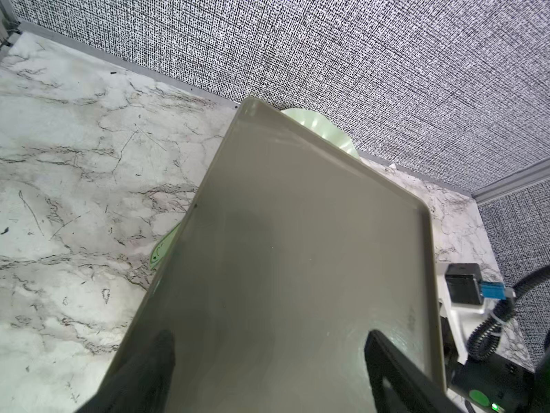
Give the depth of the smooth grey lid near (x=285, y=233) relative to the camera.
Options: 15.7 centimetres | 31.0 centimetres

15.7 centimetres

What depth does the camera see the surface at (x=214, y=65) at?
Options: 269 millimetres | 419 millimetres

419 millimetres

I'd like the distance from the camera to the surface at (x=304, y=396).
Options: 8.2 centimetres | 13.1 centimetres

13.1 centimetres

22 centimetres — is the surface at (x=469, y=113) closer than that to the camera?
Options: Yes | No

No

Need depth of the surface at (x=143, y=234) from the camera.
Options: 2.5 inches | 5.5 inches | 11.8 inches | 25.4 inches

11.8 inches

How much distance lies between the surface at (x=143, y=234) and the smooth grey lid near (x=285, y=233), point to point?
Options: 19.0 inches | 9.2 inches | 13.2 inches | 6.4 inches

9.2 inches

